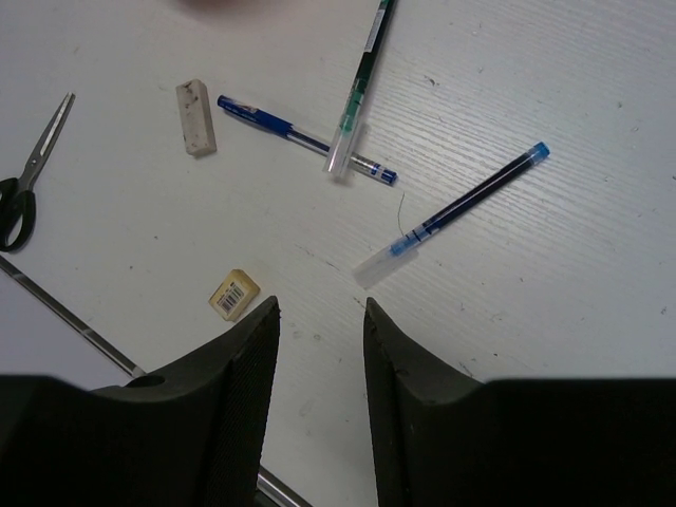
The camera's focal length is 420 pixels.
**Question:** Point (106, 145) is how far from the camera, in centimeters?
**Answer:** I'd say 34.9 cm.

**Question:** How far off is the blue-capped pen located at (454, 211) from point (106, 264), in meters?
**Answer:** Just about 0.287 m.

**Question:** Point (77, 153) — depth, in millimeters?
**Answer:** The depth is 359 mm.

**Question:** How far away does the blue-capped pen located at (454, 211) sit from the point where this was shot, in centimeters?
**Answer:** It's about 25.8 cm away.

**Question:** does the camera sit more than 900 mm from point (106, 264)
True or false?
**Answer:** false

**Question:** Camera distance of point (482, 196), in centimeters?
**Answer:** 25.5 cm from the camera.

